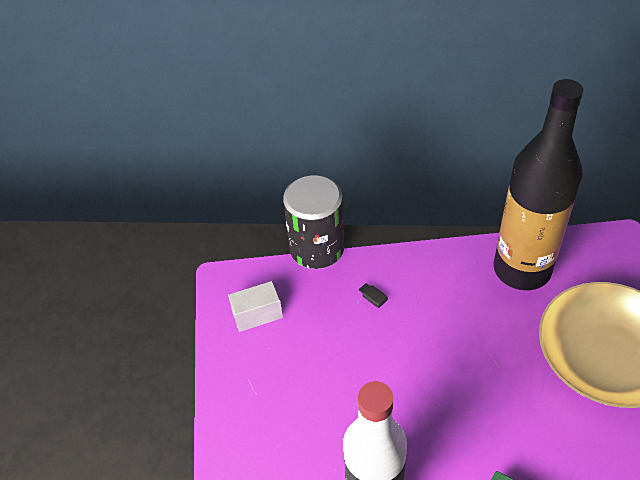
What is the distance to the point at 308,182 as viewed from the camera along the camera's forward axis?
0.992 metres

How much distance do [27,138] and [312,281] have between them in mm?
700

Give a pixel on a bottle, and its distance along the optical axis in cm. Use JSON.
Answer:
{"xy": [541, 195], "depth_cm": 86.7}

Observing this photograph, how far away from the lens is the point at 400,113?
1.332 meters

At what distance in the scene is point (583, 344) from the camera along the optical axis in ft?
3.108

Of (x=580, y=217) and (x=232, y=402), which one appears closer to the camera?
(x=232, y=402)

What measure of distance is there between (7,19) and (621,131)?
3.349ft

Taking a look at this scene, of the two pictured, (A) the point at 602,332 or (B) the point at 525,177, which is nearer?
(B) the point at 525,177

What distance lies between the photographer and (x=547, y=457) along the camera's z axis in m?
0.865

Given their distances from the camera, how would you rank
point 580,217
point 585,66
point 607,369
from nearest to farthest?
point 607,369
point 585,66
point 580,217

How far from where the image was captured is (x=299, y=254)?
1.024m

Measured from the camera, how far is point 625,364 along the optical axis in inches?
36.52

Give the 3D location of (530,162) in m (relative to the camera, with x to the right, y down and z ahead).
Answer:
(0.231, -0.085, 0.860)

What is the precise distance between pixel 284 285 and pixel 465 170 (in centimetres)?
54.2

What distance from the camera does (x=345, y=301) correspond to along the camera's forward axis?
1008 mm

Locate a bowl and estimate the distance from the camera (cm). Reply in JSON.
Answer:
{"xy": [595, 341], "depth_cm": 94.9}

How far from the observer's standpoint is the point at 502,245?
38.40 inches

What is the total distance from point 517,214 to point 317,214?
0.778 ft

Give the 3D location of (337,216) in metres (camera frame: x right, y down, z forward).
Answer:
(0.022, -0.029, 0.979)
